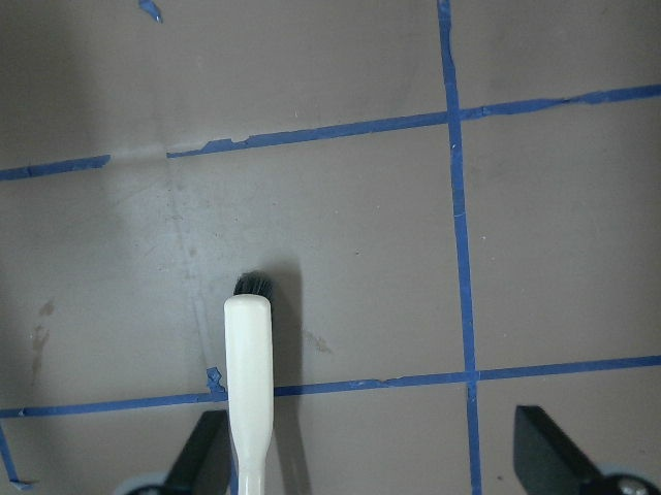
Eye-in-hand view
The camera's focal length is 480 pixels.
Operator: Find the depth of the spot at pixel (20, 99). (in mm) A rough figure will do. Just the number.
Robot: 422
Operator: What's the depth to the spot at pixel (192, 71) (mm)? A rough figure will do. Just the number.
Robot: 408
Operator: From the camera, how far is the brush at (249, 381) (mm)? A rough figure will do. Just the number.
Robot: 408
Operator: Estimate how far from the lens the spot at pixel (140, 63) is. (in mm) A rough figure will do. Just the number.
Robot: 409
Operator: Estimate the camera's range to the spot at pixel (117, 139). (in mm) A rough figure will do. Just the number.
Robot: 425
